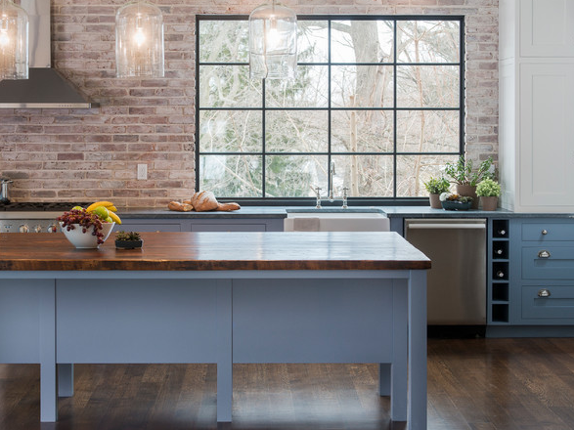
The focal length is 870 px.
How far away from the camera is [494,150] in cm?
663

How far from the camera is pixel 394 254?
400cm

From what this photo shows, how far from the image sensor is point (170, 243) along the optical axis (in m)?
4.35

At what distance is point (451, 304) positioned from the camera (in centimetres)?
615

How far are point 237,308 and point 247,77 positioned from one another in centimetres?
329

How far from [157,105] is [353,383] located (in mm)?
2666

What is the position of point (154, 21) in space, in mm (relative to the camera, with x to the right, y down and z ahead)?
(-617, -907, 4029)

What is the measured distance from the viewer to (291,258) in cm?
386

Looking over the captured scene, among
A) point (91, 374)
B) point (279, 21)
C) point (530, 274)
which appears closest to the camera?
point (279, 21)

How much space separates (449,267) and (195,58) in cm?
240

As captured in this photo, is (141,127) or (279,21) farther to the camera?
(141,127)

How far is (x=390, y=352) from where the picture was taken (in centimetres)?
428

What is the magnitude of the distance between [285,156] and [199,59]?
134cm

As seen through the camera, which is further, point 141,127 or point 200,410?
point 141,127

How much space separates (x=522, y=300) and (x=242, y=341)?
2.67 m

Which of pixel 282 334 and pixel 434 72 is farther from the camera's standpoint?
pixel 434 72

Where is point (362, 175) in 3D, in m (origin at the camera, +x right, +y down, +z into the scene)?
(0.65, -0.35, 7.61)

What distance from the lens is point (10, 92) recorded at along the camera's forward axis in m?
6.11

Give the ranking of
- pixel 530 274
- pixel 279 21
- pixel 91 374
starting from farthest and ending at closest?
pixel 530 274
pixel 91 374
pixel 279 21

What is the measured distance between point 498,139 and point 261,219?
1952mm

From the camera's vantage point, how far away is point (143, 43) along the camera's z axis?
4.01 meters

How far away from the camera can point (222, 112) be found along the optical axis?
7.41 meters

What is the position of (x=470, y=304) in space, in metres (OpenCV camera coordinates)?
(1.28, 0.62, 6.16)
